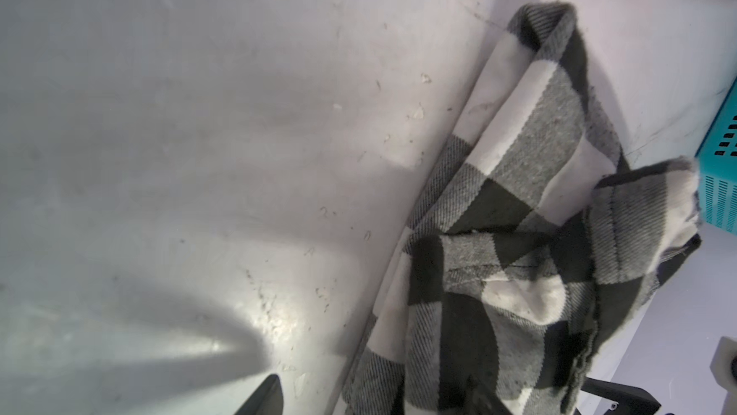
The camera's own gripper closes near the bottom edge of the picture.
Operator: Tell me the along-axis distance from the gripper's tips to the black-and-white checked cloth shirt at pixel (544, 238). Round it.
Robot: 2 in.
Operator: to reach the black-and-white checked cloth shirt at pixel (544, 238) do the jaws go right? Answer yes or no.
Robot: Yes.
